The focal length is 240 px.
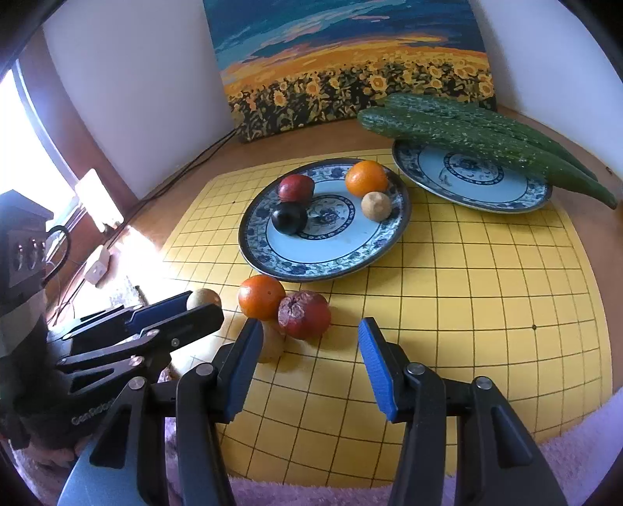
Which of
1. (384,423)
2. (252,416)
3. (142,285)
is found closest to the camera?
(384,423)

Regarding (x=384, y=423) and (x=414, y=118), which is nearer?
(x=384, y=423)

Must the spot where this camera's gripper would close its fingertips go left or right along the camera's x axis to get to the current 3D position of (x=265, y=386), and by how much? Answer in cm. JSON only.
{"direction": "left", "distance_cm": 3.1}

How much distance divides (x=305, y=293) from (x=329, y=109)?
1.168ft

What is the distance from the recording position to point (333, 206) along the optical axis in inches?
8.28

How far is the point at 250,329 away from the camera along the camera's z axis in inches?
4.14

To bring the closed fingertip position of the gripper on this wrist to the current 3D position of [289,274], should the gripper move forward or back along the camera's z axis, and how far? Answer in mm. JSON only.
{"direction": "forward", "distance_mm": 40}

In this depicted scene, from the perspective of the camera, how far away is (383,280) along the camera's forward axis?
157mm

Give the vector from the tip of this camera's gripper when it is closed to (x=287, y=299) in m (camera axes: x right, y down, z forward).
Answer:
(-0.016, -0.014, 0.008)

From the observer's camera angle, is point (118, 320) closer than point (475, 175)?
Yes

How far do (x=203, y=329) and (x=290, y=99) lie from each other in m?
0.398

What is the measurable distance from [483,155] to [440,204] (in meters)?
0.068

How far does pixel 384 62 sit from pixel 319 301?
15.66 inches

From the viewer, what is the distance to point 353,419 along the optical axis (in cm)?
10.9

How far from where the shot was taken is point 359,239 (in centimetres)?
17.9

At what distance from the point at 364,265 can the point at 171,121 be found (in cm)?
53.8

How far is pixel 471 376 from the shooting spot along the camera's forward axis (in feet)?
0.332

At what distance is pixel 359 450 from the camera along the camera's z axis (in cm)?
9.7

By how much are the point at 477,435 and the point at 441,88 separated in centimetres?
44.9

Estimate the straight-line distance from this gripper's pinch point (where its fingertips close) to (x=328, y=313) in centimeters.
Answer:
1.2

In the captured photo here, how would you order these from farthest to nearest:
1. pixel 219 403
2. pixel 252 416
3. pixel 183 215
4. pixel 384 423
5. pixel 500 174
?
pixel 183 215
pixel 500 174
pixel 252 416
pixel 384 423
pixel 219 403

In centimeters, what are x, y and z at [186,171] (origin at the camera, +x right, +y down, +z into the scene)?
(-27.0, -19.4, 43.9)

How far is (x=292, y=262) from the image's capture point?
0.605 ft

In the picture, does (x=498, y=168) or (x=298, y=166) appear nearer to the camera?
(x=498, y=168)

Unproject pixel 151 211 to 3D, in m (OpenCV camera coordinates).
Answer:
(-0.312, -0.097, 0.383)

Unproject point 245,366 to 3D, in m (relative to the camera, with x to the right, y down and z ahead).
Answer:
(-0.027, 0.042, 0.087)

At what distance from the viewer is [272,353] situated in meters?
0.132
